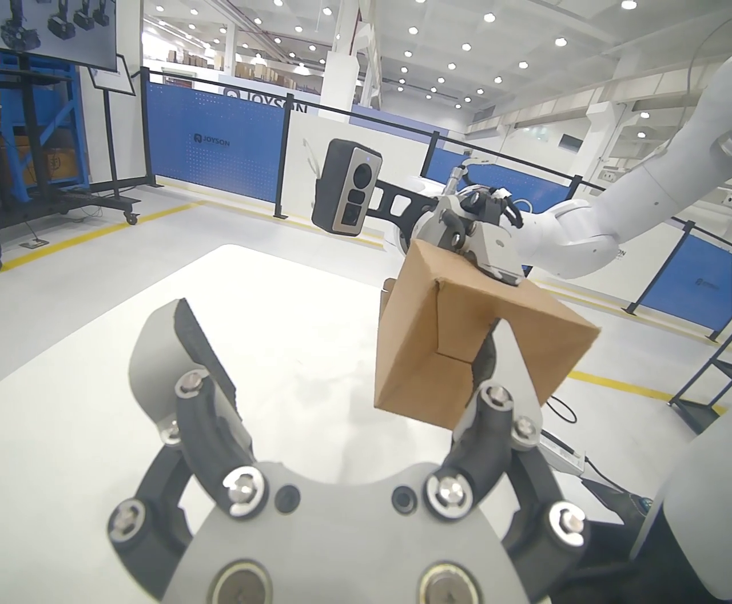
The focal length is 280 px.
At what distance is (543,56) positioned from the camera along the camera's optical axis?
13.106 feet

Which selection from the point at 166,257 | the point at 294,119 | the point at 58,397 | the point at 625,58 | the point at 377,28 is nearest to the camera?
the point at 58,397

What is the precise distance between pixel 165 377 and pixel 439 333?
4.06 inches

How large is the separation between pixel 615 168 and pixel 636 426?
458.9 cm

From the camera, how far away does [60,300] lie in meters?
1.20

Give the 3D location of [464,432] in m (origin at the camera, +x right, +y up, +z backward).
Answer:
(0.032, -0.035, -0.076)

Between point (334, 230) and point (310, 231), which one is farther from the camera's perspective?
point (310, 231)

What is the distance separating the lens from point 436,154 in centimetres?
258.8

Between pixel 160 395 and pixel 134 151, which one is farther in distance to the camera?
pixel 134 151

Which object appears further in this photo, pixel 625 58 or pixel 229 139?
pixel 625 58

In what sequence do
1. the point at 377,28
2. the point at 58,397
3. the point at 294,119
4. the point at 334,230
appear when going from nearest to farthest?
the point at 334,230, the point at 58,397, the point at 294,119, the point at 377,28

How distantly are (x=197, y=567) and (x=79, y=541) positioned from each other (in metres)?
0.26

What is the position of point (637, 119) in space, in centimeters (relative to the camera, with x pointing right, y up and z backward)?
(423.6, 275.7, -357.3)

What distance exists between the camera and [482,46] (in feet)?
13.72

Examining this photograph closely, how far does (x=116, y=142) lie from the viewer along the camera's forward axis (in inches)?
95.83

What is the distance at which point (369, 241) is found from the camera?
3.12 metres

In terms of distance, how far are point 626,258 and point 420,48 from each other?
4.82 meters

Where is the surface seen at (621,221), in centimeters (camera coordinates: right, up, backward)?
(40.0, 12.7, -37.7)

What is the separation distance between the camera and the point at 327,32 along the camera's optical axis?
4.32 meters

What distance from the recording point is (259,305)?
19.94 inches

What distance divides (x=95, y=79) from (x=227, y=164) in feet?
4.10

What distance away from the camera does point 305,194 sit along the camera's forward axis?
2.96 m

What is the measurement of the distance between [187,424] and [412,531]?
5.6cm
